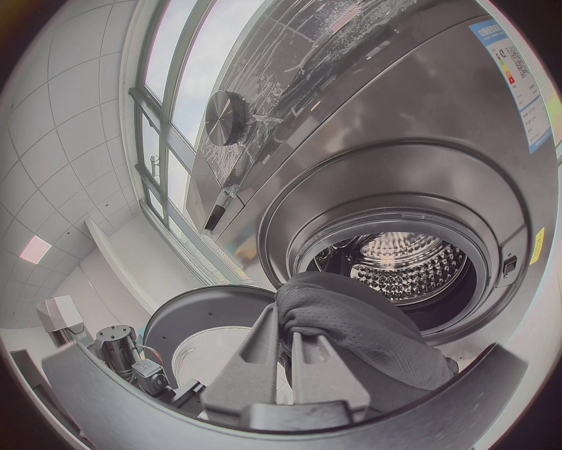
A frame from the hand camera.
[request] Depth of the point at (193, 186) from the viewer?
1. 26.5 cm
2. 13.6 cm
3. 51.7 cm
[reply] 1.
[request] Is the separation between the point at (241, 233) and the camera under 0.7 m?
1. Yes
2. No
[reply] 1.
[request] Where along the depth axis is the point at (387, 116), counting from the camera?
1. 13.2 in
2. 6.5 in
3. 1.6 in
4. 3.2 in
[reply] 4.
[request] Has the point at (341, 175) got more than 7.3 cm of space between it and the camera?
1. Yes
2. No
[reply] 1.
